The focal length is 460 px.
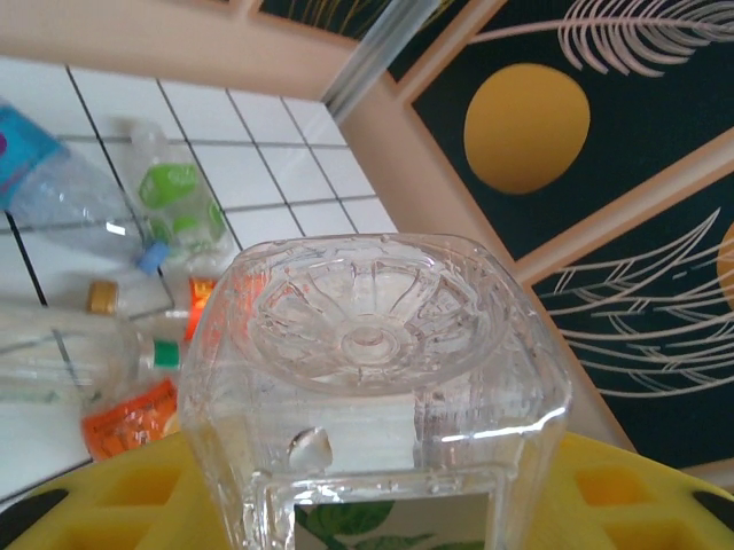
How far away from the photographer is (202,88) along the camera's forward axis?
60.4 centimetres

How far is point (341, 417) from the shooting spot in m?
0.061

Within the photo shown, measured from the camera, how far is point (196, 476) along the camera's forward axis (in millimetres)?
69

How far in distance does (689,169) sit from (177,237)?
576 mm

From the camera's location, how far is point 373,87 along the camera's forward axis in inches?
30.66

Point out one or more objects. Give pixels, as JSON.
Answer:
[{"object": "clear square-bottomed bottle", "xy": [373, 345]}]

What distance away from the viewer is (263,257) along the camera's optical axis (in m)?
0.095

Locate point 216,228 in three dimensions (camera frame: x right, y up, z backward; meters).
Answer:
(-0.143, 0.047, -0.435)

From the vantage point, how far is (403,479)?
2.35 inches

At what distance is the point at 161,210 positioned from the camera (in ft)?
1.379

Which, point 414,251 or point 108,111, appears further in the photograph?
point 108,111

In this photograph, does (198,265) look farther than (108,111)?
No

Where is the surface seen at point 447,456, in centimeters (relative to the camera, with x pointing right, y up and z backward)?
(1.1, -2.4, -6.1)

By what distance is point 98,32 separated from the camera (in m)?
0.481

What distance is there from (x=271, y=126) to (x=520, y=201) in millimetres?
379

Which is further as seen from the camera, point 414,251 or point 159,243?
point 159,243

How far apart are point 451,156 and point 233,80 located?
34.4 centimetres
